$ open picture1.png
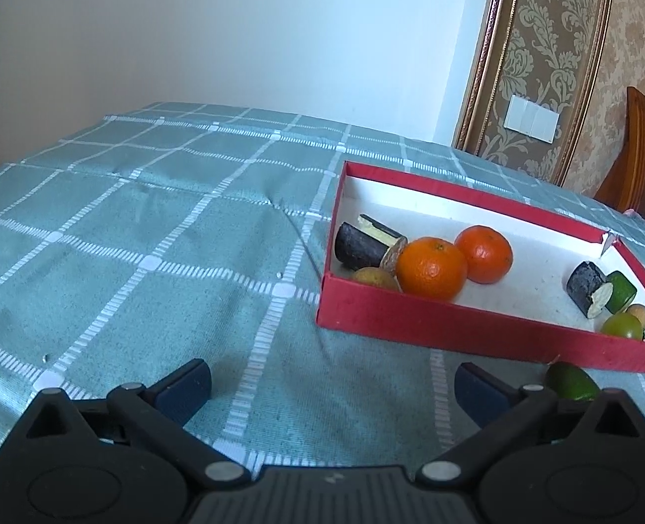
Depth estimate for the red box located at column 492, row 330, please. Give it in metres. 0.175 m.
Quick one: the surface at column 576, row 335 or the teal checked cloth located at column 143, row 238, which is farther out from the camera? The teal checked cloth located at column 143, row 238.
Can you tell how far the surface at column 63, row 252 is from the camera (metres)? 0.204 m.
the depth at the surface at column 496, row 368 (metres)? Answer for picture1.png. 0.183 m.
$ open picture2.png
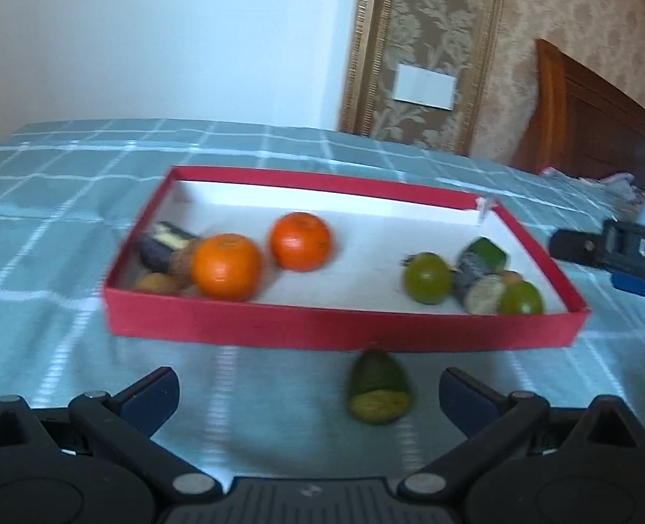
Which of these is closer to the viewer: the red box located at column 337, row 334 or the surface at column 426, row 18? The red box located at column 337, row 334.
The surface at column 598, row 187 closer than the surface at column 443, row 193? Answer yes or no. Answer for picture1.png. No.
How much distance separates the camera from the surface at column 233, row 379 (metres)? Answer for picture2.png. 0.187 m.
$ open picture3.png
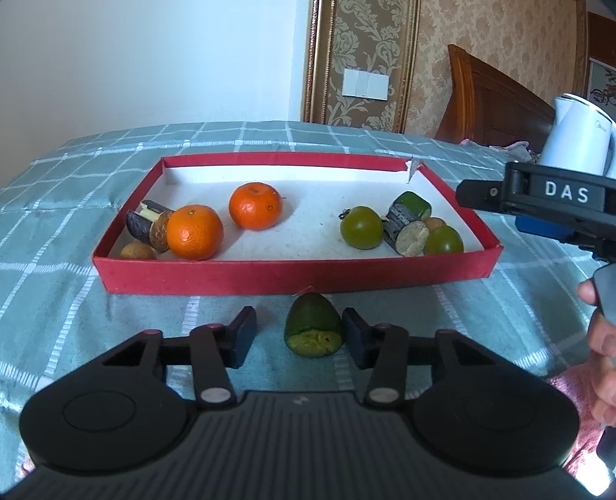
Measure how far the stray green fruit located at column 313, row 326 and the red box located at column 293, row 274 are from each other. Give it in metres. 0.041 m.
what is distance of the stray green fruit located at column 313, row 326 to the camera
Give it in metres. 0.138 m.
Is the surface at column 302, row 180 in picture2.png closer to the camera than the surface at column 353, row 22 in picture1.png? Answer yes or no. Yes.
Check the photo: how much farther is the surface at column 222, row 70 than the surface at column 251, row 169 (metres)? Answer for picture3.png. 0.382 m.
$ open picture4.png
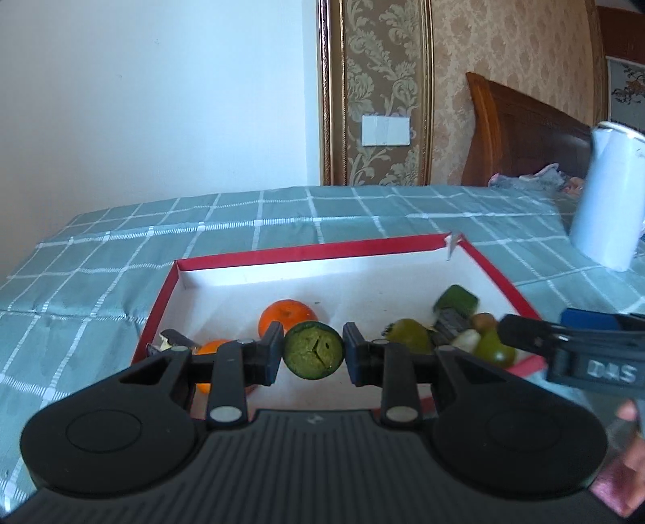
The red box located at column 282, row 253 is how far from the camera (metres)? 0.304 m.
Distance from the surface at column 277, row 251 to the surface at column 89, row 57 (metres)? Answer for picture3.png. 0.825 m.
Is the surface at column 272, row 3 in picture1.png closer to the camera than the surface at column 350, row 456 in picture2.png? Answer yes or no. No.
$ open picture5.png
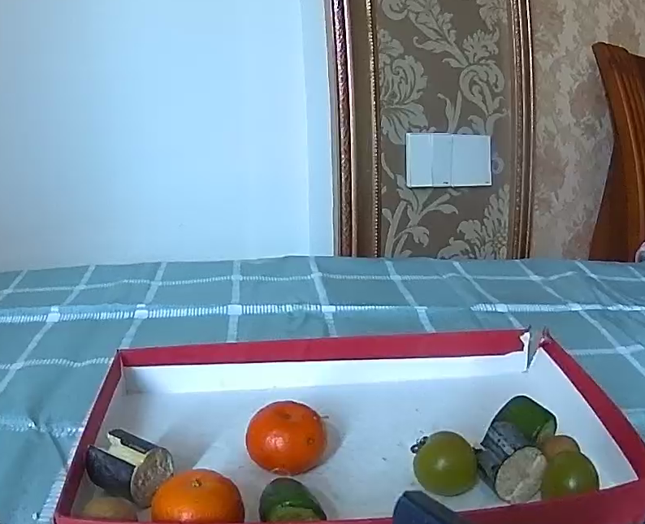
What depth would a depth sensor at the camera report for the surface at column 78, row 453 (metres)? 0.282 m.
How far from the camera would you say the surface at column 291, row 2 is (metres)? 0.927 m.
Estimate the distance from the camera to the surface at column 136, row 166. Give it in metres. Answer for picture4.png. 0.677 m.
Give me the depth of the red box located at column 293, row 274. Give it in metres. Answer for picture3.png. 0.170 m.
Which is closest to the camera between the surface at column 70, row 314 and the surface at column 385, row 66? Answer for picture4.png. The surface at column 70, row 314.
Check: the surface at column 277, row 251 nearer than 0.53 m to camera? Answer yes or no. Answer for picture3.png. Yes.
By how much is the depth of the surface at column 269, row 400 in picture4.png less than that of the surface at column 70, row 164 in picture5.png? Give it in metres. 0.671 m.
